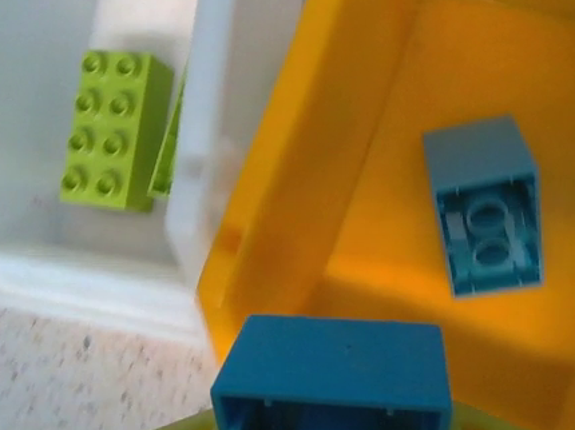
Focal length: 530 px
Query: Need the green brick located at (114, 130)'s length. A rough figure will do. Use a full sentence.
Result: The maximum extent of the green brick located at (114, 130) is roughly 6 cm.
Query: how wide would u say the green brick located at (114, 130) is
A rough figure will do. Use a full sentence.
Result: Side to side, the width of the green brick located at (114, 130) is about 4 cm.
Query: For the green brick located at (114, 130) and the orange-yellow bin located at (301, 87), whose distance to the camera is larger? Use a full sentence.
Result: Checking the green brick located at (114, 130) against the orange-yellow bin located at (301, 87), the farther from the camera turns out to be the green brick.
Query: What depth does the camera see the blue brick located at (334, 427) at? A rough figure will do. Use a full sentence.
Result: The camera's distance to the blue brick located at (334, 427) comes out to 7 cm.
